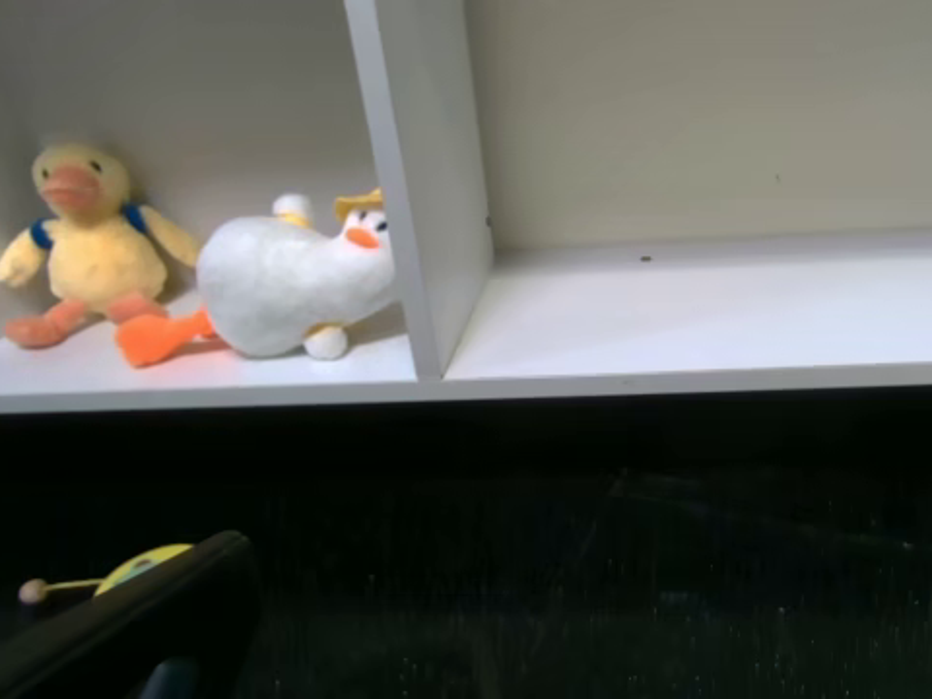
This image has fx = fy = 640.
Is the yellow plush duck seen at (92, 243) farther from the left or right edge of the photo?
right

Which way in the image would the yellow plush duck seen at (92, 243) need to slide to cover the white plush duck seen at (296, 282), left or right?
right

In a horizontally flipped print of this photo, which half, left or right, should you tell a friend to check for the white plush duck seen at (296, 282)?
right

